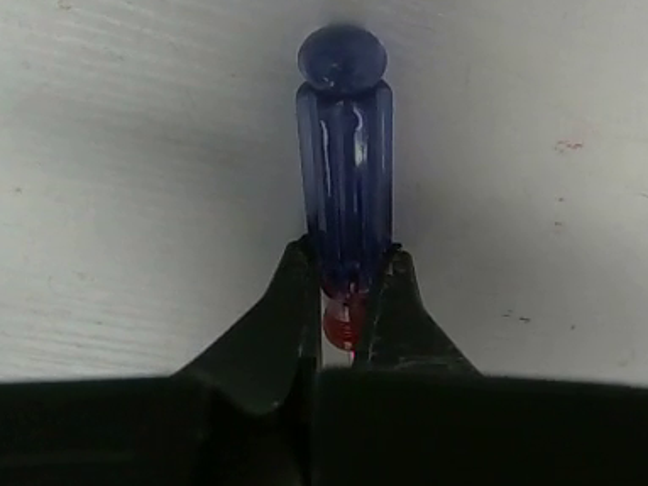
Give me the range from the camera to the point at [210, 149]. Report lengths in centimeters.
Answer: 13.4 centimeters or so.
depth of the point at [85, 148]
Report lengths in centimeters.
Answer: Estimated at 13.4 centimeters.
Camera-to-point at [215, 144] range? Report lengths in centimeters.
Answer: 13.4 centimeters.
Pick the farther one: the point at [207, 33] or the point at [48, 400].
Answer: The farther one is the point at [207, 33].
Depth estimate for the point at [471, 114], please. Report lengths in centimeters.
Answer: 12.9 centimeters.
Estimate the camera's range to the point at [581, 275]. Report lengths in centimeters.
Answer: 15.9 centimeters.
